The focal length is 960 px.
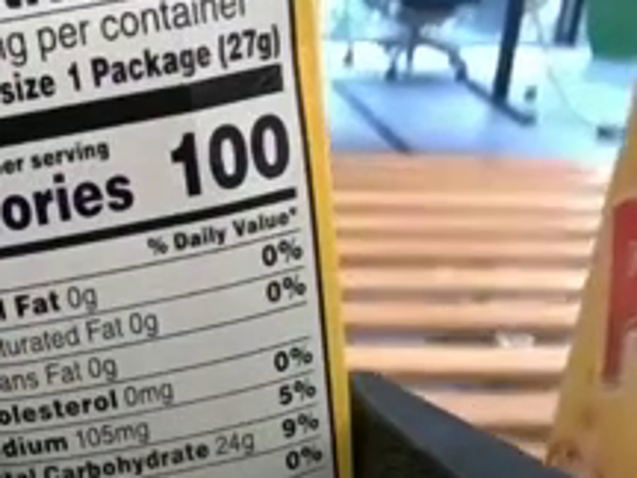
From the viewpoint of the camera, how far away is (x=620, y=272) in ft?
0.570

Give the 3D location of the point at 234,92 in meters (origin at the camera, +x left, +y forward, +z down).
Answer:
(0.008, 0.084, -0.013)

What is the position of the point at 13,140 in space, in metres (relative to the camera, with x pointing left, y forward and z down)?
(0.026, 0.080, -0.009)

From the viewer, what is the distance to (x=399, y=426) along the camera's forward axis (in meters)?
0.092

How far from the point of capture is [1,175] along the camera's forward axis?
8.1 cm

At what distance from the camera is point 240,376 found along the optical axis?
0.302ft

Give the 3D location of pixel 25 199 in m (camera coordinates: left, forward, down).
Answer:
(0.026, 0.082, -0.004)

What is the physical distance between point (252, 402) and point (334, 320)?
0.011 metres

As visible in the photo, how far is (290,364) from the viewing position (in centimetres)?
9.3

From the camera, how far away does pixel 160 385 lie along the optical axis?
3.55 inches

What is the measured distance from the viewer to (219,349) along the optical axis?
9.1cm

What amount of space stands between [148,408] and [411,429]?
0.080ft

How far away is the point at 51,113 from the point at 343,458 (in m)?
0.045

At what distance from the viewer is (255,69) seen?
84 millimetres

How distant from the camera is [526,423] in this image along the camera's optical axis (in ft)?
1.708
